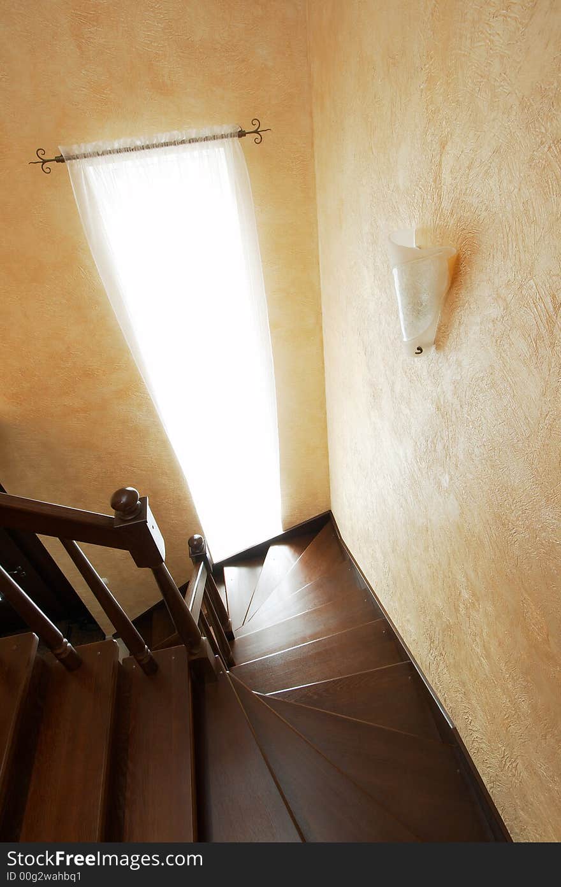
The estimate for the length of the curtain rod at 157,146 is 125 centimeters.
In the comparison between the curtain rod at 157,146 and the wooden railing post at 153,560, the closer to the camera is the wooden railing post.
